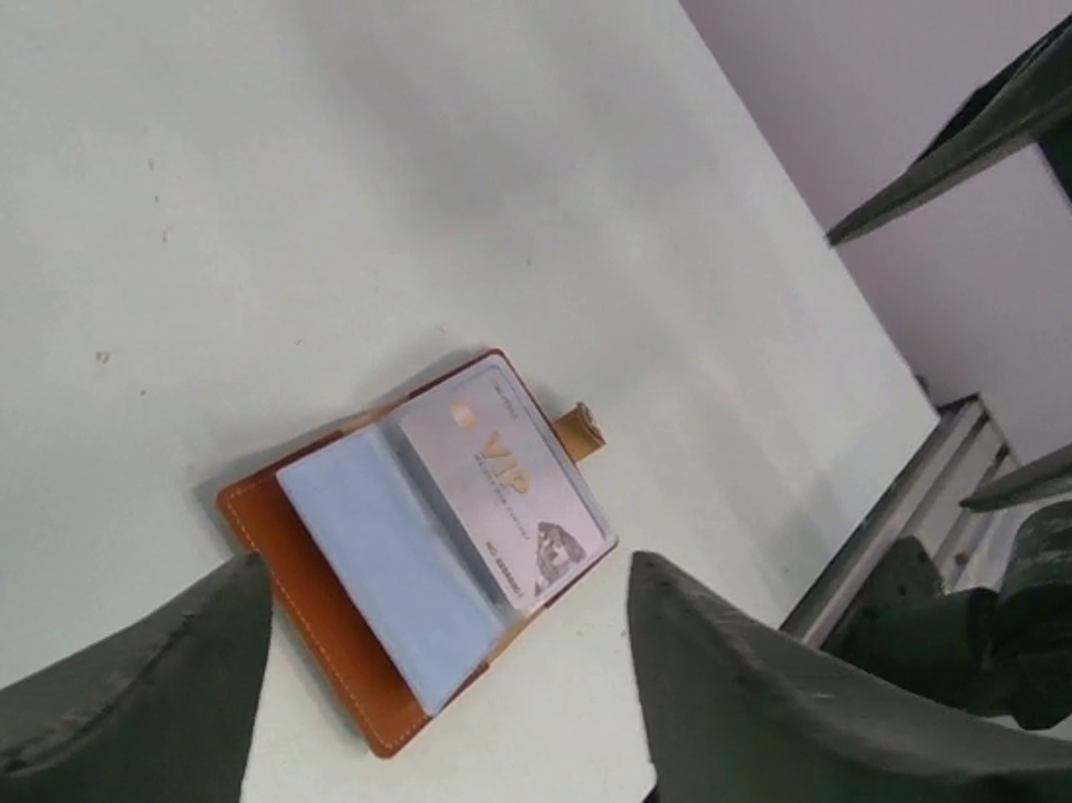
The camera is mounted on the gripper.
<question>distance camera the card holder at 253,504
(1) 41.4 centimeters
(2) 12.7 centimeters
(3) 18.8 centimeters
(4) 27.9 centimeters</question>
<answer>4</answer>
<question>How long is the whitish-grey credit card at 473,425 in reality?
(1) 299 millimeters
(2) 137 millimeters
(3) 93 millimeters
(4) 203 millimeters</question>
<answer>3</answer>
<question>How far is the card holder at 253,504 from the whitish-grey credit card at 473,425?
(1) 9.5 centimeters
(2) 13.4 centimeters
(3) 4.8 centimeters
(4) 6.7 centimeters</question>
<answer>1</answer>
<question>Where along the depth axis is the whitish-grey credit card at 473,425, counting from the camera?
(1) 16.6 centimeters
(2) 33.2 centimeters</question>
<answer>2</answer>
